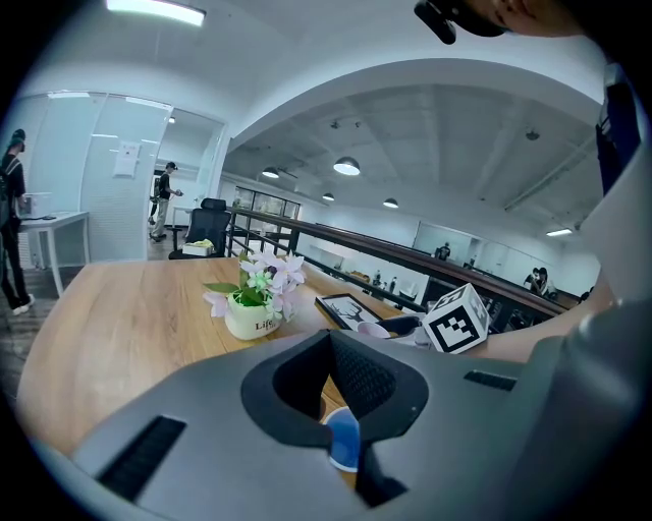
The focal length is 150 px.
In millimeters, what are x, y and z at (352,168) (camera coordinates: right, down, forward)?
(497, -1680, 2661)

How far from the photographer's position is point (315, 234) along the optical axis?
3.220ft

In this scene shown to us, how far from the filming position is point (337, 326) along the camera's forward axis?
0.403 metres

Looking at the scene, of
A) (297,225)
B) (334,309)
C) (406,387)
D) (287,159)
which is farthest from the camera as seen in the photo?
(287,159)

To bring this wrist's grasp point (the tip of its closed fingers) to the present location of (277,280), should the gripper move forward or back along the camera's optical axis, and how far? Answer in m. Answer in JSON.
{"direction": "forward", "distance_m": 0.135}

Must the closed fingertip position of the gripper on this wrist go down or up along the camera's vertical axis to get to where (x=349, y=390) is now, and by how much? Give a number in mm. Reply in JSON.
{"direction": "down", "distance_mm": 26}

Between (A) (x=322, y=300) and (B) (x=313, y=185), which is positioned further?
(B) (x=313, y=185)

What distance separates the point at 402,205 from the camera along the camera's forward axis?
17.250 ft

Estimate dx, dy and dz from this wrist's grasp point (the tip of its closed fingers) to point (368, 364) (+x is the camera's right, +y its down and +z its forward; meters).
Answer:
(0.012, 0.000, -0.045)

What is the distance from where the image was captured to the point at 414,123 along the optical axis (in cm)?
223.7

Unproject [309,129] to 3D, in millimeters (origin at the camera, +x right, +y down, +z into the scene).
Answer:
(-447, -3241, 3241)

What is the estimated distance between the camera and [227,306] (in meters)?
0.229

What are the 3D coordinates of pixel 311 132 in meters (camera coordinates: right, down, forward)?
(-0.405, -3.241, 3.357)

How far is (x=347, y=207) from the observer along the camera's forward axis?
20.428ft

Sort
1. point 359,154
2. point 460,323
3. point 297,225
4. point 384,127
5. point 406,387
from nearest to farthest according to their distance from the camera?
point 406,387 < point 460,323 < point 297,225 < point 384,127 < point 359,154

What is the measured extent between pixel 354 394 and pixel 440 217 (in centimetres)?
625.0

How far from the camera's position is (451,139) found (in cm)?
220.9

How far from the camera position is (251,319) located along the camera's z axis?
26.8 cm

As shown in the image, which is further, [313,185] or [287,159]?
[313,185]

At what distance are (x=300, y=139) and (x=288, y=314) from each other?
497.5cm

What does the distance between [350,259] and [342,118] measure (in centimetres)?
447.1

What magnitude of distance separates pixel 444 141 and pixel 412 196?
2697mm

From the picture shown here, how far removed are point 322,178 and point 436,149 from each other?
13.885ft

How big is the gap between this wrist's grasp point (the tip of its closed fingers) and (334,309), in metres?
0.371

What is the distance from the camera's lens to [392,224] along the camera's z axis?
564.0 cm

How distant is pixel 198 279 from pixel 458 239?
690.8 centimetres

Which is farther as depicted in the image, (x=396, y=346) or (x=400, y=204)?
(x=400, y=204)
